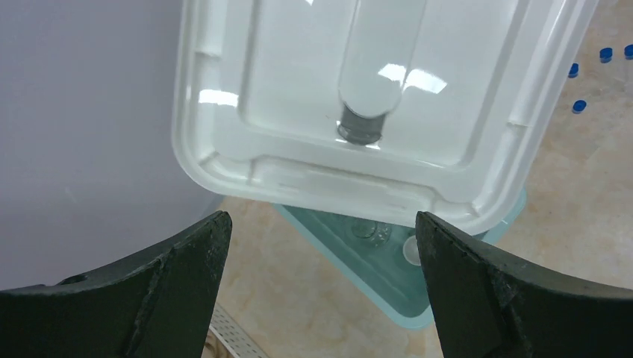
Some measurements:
(1) Give me the side offset to the lid, measured from the fingertips.
Solution: right by 0.026m
(2) Tell me the distance from the viewpoint to the lid.
Solution: 0.202m
